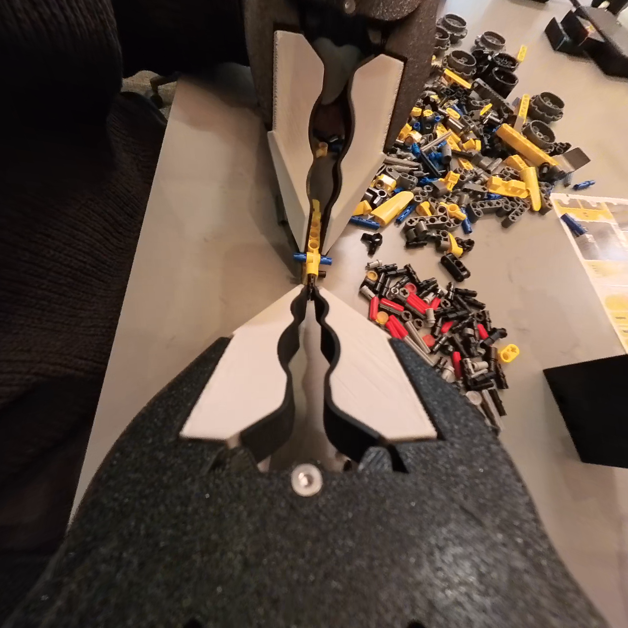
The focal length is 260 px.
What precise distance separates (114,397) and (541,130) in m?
0.426

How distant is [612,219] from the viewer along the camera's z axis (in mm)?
250

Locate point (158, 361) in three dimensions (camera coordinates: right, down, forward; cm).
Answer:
(-8.5, 2.6, 14.5)

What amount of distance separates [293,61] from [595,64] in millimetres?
529

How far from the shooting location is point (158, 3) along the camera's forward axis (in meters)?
0.204

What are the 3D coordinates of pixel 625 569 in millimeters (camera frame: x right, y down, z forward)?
(166, 136, 141)

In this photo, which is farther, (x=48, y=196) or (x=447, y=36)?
(x=447, y=36)

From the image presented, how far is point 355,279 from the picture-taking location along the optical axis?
0.184 metres

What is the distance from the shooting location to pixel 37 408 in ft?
0.476

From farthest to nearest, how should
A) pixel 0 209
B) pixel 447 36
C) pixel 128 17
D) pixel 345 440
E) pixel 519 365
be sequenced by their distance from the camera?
pixel 447 36
pixel 128 17
pixel 519 365
pixel 0 209
pixel 345 440

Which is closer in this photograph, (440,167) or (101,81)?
(101,81)

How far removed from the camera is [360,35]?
13.2 cm

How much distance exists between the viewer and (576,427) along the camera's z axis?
6.33 inches

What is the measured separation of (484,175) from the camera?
23.6 cm

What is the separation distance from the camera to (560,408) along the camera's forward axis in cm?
16.9

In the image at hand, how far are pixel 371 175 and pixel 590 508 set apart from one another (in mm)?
225

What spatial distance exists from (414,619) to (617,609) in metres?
0.200
